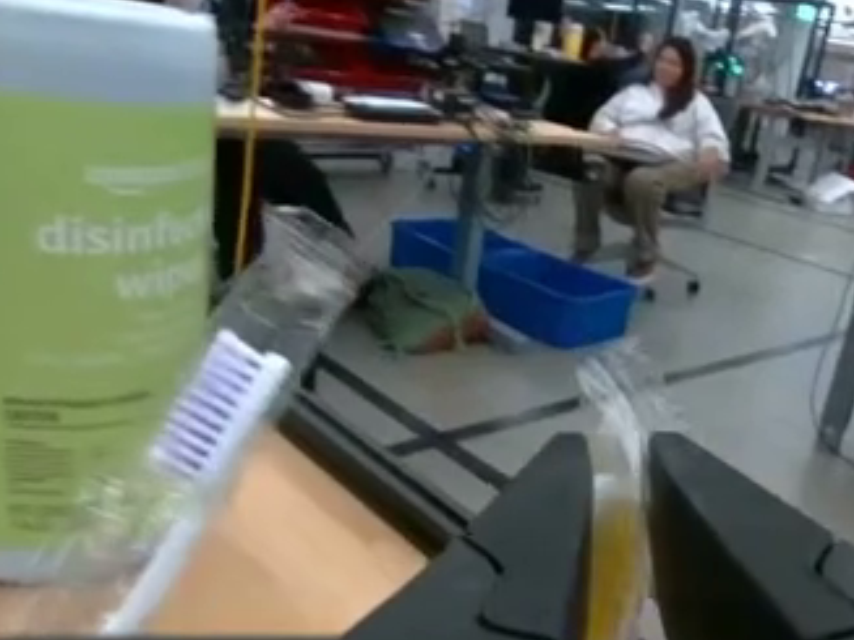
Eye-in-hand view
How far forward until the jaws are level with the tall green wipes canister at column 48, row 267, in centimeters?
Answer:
roughly 17 cm
